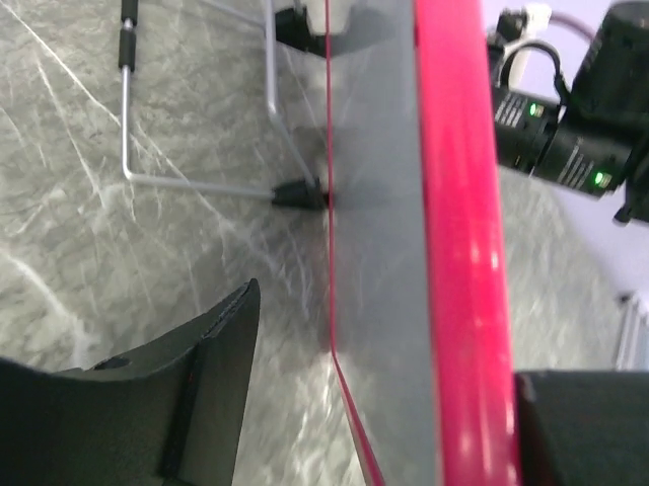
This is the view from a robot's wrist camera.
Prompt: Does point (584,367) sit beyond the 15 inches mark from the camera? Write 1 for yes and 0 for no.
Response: 1

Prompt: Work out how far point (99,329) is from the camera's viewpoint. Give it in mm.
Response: 218 millimeters

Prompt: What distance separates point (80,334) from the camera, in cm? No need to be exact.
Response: 21 centimeters

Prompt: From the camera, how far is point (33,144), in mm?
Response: 226 millimeters

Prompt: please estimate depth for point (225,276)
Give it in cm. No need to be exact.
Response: 27 centimeters

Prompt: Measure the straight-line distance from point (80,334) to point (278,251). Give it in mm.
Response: 138 millimeters

